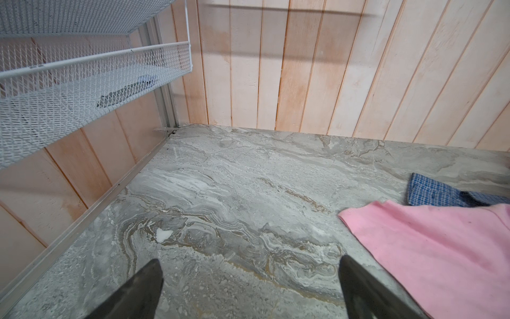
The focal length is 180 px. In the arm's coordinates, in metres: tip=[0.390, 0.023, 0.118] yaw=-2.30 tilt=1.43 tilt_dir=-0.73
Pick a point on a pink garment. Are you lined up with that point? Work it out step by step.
Pink garment: pixel (441, 248)
Going straight down, the gripper lands: below the image
Error right in the image ≈ 0.223 m
Error up in the image ≈ 0.065 m
Image right, in the arm's axes = (cos(yaw), sin(yaw)) = (cos(-2.30), sin(-2.30)) = (-0.666, -0.746)
Image up, in the arm's axes = (-sin(yaw), cos(yaw)) = (0.746, -0.666)
Move = error right * image right + error up * image up = 0.223 * (-0.666, -0.746) + 0.065 * (0.746, -0.666) = (-0.100, -0.210) m
Target = tip + move = (0.390, 0.023) + (-0.100, -0.210) = (0.290, -0.187) m
Distance to move = sqrt((-0.100)^2 + (-0.210)^2) = 0.233 m
Lined up (within 0.02 m)? 0.233 >= 0.02, so no
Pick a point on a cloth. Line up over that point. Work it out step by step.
Cloth: pixel (427, 192)
Going straight down, the gripper lands: below the image
Error right in the image ≈ 0.287 m
Error up in the image ≈ 0.157 m
Image right, in the arm's axes = (cos(yaw), sin(yaw)) = (cos(-2.30), sin(-2.30)) = (-0.666, -0.746)
Image up, in the arm's axes = (-sin(yaw), cos(yaw)) = (0.746, -0.666)
Move = error right * image right + error up * image up = 0.287 * (-0.666, -0.746) + 0.157 * (0.746, -0.666) = (-0.074, -0.319) m
Target = tip + move = (0.390, 0.023) + (-0.074, -0.319) = (0.316, -0.296) m
Distance to move = sqrt((-0.074)^2 + (-0.319)^2) = 0.327 m
Already lined up (within 0.02 m)? 0.327 >= 0.02, so no
